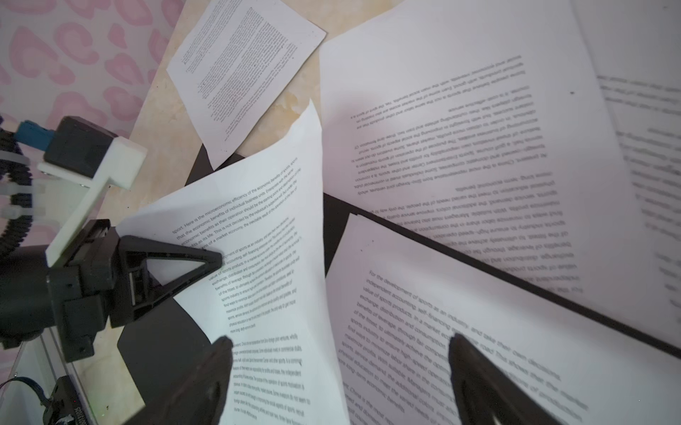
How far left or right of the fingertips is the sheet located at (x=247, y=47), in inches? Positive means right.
-5.0

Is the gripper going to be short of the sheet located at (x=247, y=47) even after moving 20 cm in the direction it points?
Yes

